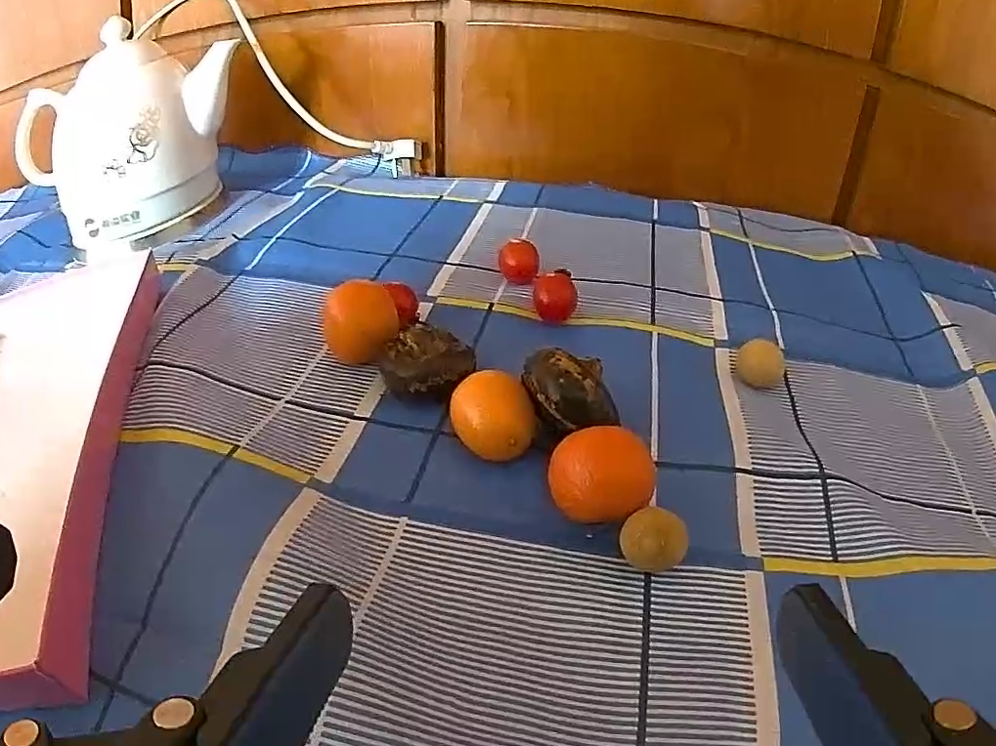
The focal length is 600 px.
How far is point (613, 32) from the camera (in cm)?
44.0
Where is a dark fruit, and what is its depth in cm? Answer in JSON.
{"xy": [421, 360], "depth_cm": 26.7}
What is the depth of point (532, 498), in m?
0.240
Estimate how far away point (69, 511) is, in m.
0.164
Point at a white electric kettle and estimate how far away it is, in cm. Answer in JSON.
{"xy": [134, 149], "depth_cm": 33.4}
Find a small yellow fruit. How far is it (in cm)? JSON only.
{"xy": [655, 541], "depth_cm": 20.9}
